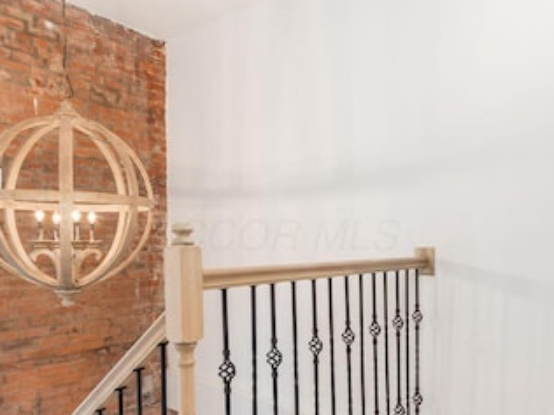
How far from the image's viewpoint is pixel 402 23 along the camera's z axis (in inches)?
115

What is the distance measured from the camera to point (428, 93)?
278 centimetres

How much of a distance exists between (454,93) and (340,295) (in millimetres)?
1363

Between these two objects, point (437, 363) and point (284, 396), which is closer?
point (437, 363)

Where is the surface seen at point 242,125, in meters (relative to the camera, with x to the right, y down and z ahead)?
(-0.24, -0.58, 3.78)

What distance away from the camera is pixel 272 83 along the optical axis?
11.8 feet

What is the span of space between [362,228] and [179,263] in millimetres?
1740

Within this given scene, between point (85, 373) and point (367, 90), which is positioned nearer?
point (367, 90)

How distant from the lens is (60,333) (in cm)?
366

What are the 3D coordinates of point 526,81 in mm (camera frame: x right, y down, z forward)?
(1169, -584, 2430)

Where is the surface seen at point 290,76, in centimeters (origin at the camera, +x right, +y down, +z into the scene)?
(9, -86, 348)

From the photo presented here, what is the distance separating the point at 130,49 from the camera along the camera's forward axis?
430 cm

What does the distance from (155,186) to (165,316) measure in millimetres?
2981

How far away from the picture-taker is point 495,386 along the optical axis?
2.44 meters

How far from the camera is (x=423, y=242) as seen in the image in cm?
275

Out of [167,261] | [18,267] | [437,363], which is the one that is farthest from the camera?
[437,363]

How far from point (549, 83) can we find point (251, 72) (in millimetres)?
2013

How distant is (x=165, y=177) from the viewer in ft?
14.5

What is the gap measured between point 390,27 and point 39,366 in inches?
124

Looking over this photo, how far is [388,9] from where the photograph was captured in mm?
2992

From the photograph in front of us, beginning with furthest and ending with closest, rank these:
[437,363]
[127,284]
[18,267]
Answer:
[127,284] → [437,363] → [18,267]

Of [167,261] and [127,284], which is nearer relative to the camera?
[167,261]

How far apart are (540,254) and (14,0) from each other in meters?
3.62
